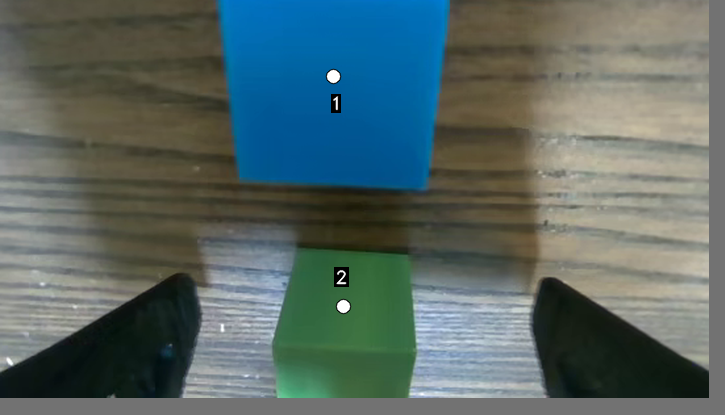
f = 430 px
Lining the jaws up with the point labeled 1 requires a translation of 4mm left and 58mm up.
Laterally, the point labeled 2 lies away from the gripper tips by 4mm left.
